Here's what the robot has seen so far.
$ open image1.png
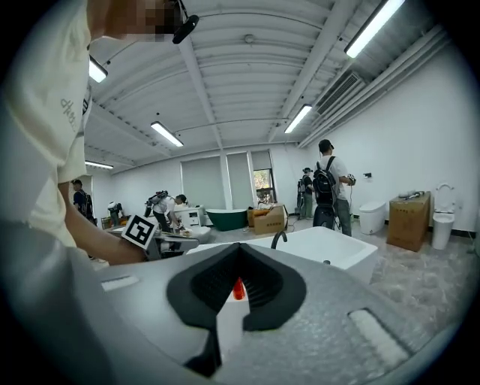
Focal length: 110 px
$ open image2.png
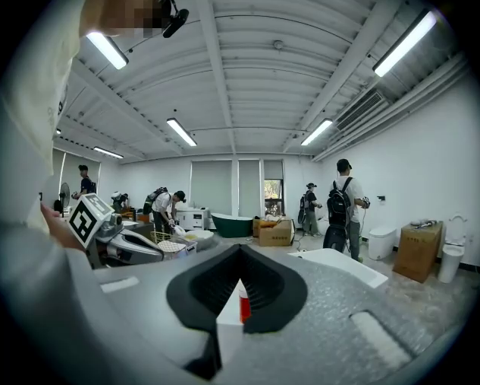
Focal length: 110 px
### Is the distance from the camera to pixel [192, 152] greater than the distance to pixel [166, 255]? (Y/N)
Y.

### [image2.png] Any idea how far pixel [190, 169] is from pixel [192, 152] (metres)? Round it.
0.6

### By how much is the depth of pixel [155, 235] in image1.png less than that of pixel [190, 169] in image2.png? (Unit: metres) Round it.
3.7

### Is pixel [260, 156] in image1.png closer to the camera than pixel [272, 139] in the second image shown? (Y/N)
N.

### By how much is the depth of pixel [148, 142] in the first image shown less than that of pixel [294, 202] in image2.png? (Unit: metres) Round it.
1.3

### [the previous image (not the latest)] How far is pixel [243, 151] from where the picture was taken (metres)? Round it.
3.9

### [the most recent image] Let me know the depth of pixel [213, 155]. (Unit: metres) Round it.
3.9

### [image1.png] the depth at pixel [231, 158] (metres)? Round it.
3.9

